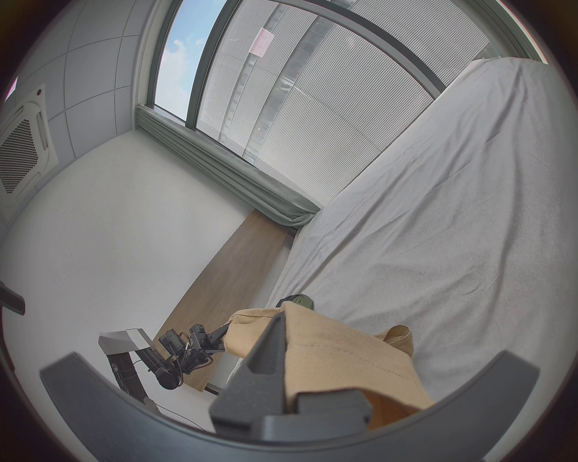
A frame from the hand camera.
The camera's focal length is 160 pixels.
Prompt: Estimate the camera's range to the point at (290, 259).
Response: 117 centimetres.

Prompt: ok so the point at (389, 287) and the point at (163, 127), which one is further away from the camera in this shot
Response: The point at (163, 127).

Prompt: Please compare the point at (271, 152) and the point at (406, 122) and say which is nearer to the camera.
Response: The point at (406, 122).

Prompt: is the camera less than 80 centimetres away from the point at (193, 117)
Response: No.

